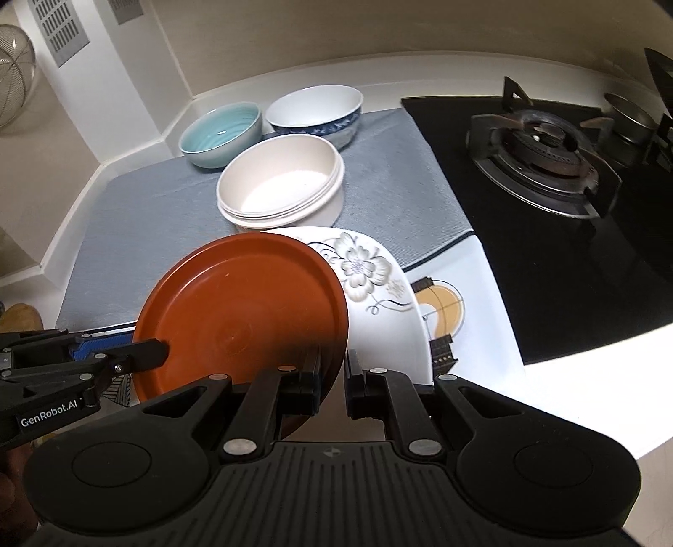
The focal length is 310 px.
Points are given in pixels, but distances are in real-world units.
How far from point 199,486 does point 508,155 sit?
38.5cm

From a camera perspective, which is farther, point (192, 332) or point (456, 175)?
point (456, 175)

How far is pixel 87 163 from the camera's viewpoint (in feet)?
1.274

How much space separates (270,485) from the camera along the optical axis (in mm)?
46

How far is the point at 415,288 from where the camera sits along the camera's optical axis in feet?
0.775

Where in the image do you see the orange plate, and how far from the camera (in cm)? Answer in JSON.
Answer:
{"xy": [240, 312], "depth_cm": 18.2}

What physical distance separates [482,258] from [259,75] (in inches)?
19.17

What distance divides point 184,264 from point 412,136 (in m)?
0.271

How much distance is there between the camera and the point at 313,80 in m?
0.463

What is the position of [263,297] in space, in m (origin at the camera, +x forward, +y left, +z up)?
(0.183, 0.041, -0.009)

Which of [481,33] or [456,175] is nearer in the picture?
[456,175]

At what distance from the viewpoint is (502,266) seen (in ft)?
0.782

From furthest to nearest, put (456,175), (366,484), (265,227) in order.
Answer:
(456,175) → (265,227) → (366,484)

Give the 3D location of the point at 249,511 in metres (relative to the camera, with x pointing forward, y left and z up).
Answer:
(0.039, 0.013, -0.036)

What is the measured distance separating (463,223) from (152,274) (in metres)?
0.313

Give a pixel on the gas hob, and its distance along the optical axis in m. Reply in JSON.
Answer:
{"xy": [543, 164], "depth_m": 0.266}

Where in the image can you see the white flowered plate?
(379, 295)

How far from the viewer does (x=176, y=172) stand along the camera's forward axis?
407 mm

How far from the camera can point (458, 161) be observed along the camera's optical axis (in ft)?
1.042

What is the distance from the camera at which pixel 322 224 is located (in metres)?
0.280
